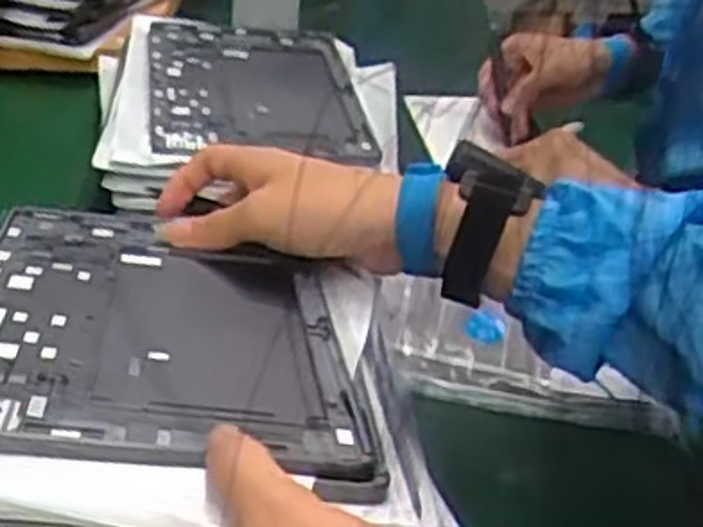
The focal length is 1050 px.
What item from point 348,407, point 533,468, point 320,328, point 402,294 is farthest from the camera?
point 402,294

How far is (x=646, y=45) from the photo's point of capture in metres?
0.850

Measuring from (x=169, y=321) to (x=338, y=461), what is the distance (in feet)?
0.434

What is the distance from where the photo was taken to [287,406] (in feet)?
1.351

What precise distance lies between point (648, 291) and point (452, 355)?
165mm

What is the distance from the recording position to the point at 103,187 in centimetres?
68.5

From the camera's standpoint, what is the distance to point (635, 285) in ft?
1.605

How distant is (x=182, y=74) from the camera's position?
0.774 metres

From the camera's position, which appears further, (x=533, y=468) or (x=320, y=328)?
(x=533, y=468)

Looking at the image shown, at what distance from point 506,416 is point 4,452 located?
13.08 inches

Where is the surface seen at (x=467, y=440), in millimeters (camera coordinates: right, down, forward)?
(66, 101, 599)

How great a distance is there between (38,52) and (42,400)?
0.544 metres

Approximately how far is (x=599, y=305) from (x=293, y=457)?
18.7 centimetres

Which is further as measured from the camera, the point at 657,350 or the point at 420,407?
the point at 420,407

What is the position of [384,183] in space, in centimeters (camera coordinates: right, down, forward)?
(1.6, -4.0, 53.1)

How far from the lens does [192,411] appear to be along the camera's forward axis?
1.297ft

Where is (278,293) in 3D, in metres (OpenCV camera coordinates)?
(-0.037, 0.015, 0.528)

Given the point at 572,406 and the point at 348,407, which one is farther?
the point at 572,406

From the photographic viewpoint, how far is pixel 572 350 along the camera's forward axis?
508mm

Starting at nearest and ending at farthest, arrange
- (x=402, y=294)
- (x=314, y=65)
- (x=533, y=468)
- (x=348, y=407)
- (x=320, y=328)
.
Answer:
1. (x=348, y=407)
2. (x=320, y=328)
3. (x=533, y=468)
4. (x=402, y=294)
5. (x=314, y=65)

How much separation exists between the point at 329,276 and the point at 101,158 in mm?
216

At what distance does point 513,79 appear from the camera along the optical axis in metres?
0.833

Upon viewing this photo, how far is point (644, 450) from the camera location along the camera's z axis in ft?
1.943
